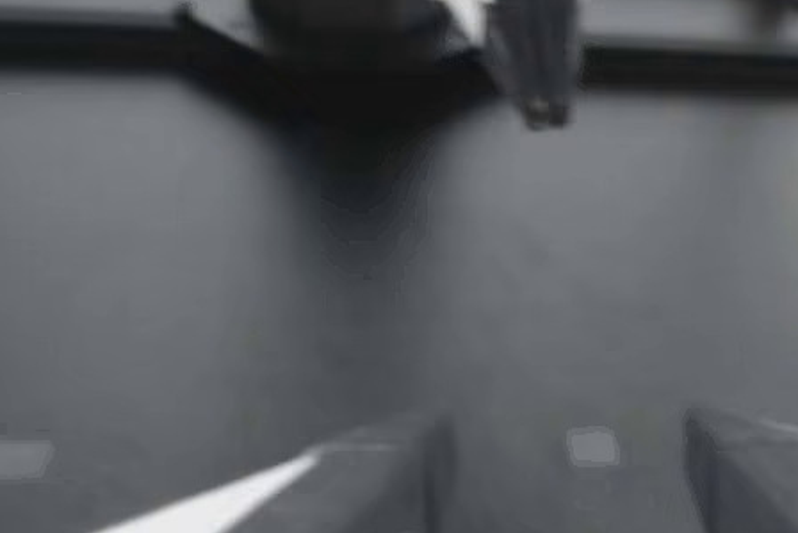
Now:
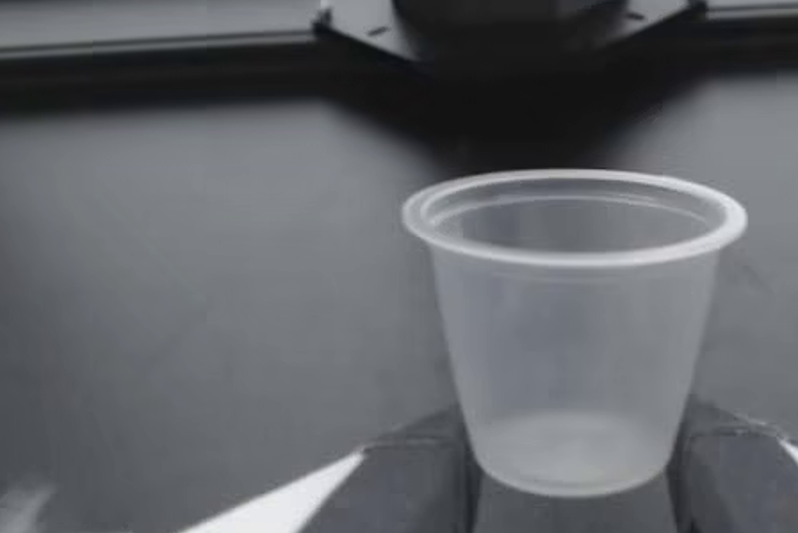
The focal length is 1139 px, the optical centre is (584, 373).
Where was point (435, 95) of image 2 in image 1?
[285, 86]
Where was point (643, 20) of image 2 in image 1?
[467, 40]
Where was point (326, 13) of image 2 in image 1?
[187, 4]
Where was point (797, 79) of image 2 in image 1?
[591, 100]
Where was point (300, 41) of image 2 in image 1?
[160, 26]
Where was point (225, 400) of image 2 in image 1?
[120, 345]
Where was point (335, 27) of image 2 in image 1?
[196, 18]
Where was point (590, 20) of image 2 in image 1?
[421, 35]
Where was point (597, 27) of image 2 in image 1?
[428, 42]
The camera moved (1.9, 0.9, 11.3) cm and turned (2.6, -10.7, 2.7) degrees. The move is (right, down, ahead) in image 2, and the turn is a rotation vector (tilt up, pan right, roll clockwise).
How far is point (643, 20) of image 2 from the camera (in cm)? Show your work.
Match in image 1: (467, 40)
Lens distortion: small
With the camera's turn undone = (467, 40) rotated by (-2.6, 10.7, -2.7) degrees = (666, 97)
Parallax in y = 97 - 20 = 77 px
Pixels from centre = 97 - 373 = -276 px
Depth = (focal length * move down - pixels from centre * move ahead) / parallax = (1139 * 0.9 - (-276) * 11.3) / 77 = (1025.1 - (-3118.8)) / 77 = 4143.9 / 77 = 53.8 cm
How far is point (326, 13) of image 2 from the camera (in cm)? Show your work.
Match in image 1: (187, 4)
Lens distortion: small
With the camera's turn undone = (187, 4) rotated by (-2.6, 10.7, -2.7) degrees = (402, 89)
Parallax in x = 402 - 326 = 76 px
Pixels from centre = 402 - 584 = -182 px
Depth = (focal length * move right - pixels from centre * move ahead) / parallax = (1139 * 1.9 - (-182) * 11.3) / 76 = (2164.1 - (-2056.6)) / 76 = 4220.7 / 76 = 55.5 cm
